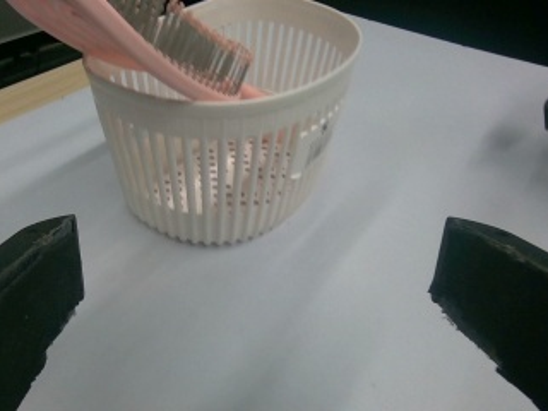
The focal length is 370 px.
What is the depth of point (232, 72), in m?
0.172
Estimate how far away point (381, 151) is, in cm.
30.1
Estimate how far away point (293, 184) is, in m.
0.211
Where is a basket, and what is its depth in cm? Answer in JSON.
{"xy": [218, 161], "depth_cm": 17.3}
